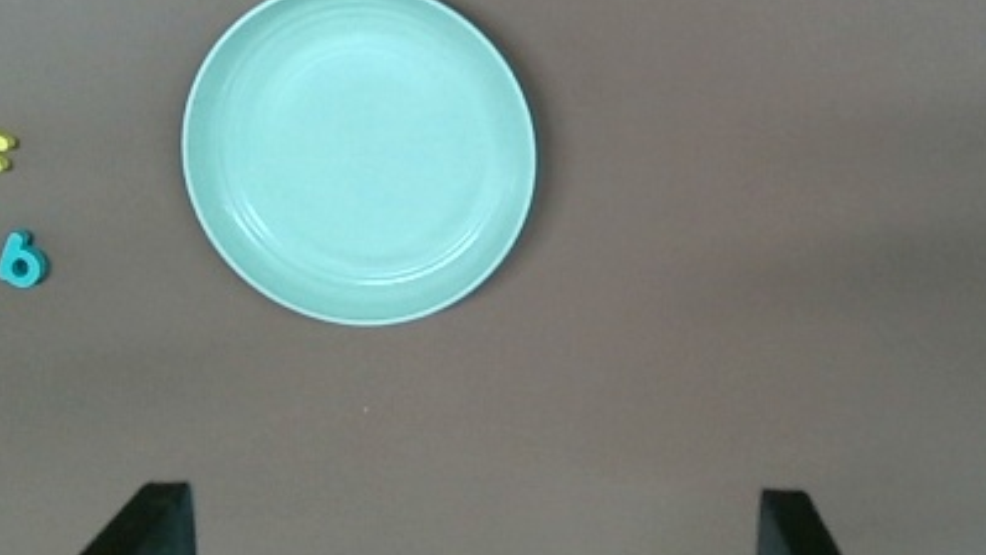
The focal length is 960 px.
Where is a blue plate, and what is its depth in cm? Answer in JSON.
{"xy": [357, 122], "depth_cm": 55.4}
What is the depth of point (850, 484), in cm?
60.5
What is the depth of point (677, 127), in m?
0.556
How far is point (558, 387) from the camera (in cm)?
59.4
